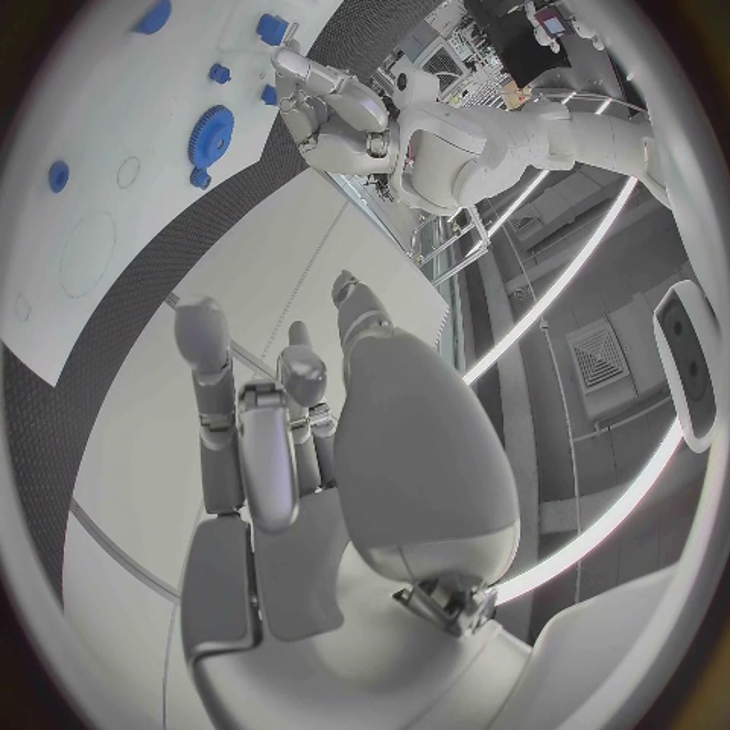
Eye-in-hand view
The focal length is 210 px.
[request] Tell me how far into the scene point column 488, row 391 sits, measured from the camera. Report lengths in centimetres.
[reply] The depth of point column 488, row 391 is 216.1 cm.
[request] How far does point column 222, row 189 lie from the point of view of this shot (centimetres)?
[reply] Point column 222, row 189 appears at a camera distance of 20.0 cm.
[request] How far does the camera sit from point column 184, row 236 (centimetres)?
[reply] The depth at point column 184, row 236 is 18.2 cm.
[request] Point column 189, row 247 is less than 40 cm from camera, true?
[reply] yes
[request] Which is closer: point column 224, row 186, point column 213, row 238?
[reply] Between point column 213, row 238 and point column 224, row 186, the nearer to the camera turns out to be point column 224, row 186.
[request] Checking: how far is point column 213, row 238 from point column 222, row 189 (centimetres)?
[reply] The real-world distance between point column 213, row 238 and point column 222, row 189 is approximately 7.3 cm.
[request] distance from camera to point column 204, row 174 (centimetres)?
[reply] Point column 204, row 174 has a depth from the camera of 11.9 cm.
